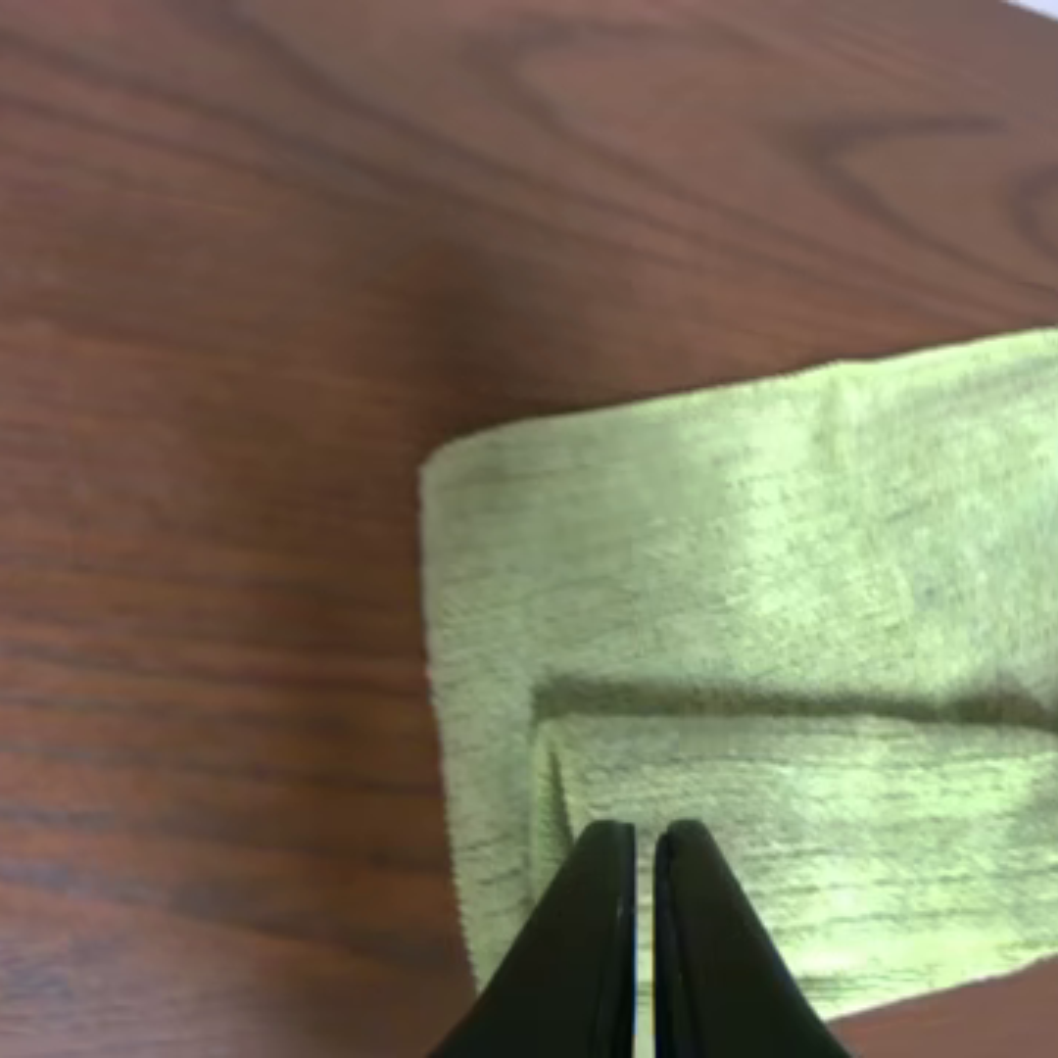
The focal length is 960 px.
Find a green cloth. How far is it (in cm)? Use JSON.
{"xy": [856, 615], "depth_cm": 28.0}
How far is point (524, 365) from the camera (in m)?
0.262
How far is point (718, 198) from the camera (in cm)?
30.5
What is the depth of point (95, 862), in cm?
19.3
